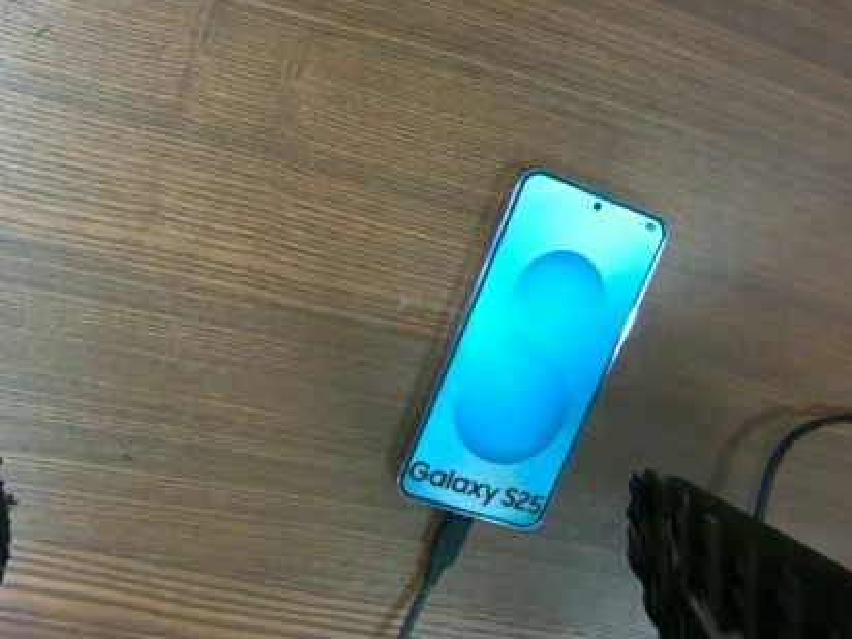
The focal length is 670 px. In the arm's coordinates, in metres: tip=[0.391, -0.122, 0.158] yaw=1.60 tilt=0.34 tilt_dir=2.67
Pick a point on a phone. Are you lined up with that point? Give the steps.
Phone: pixel (575, 245)
Spot straight below the gripper: (255, 283)
Gap right in the image ≈ 0.129 m
Gap up in the image ≈ 0.015 m
Image right, in the arm's axes = (cos(yaw), sin(yaw)) = (cos(1.60), sin(1.60)) = (-0.029, 1.000)
Image up, in the arm's axes = (-sin(yaw), cos(yaw)) = (-1.000, -0.029)
Move = gap right × image right + gap up × image up = 0.129 × (-0.029, 1.000) + 0.015 × (-1.000, -0.029) = (-0.019, 0.129) m
Goal = tip + move = (0.391, -0.122) + (-0.019, 0.129) = (0.372, 0.007) m
Distance to move = √((-0.019)² + 0.129²) = 0.130 m
Lined up (within 0.02 m)? 0.130 ≥ 0.02, so no
